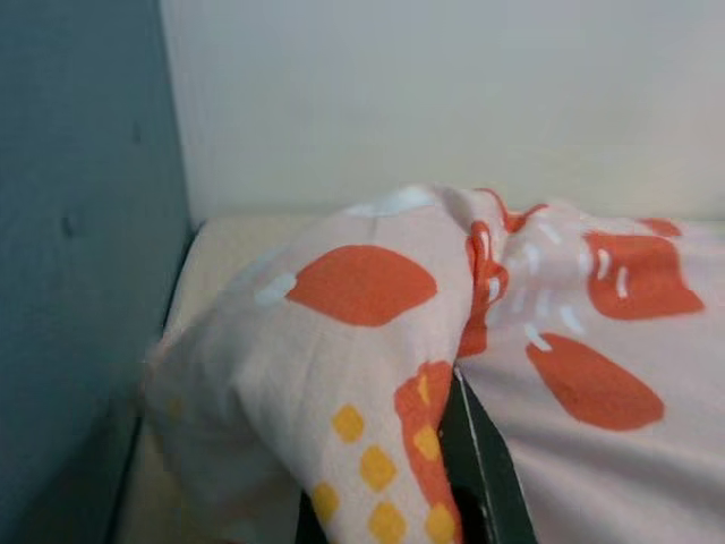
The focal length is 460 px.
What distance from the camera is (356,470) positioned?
62 millimetres

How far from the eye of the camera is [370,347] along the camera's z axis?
6.8 centimetres

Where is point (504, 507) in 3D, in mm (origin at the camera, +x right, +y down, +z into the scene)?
(20, 33, 63)

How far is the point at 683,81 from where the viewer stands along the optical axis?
0.832 meters

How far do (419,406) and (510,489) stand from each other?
0.055ft

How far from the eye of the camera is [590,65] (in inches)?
32.14

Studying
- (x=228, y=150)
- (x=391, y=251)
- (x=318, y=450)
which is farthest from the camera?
(x=228, y=150)

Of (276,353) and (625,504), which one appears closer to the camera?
(276,353)

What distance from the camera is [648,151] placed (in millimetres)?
866

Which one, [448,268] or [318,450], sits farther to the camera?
[448,268]

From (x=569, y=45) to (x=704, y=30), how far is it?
241 mm

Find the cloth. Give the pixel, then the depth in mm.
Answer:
(374, 341), 69 mm

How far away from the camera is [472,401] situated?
66 mm

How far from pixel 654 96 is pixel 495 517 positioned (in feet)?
3.257

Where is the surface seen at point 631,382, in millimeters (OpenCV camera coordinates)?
(68, 28, 116)

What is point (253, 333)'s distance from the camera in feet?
0.242

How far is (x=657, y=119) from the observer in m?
0.848
